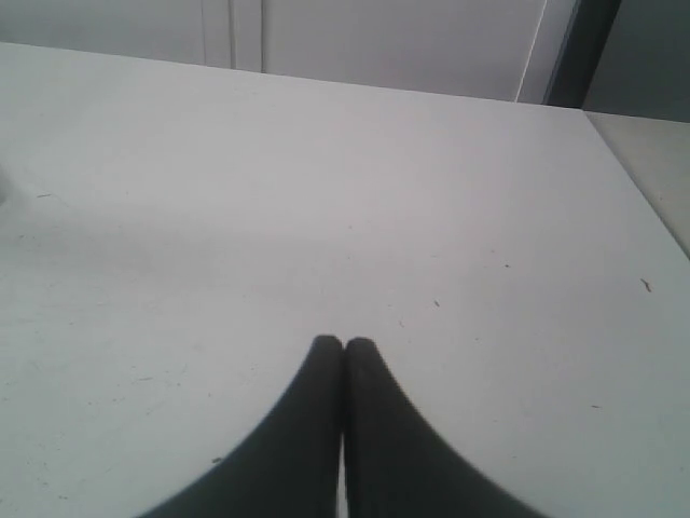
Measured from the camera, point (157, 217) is 43 centimeters away.
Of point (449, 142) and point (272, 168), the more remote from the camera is point (449, 142).
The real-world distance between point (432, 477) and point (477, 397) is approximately 27 centimeters.
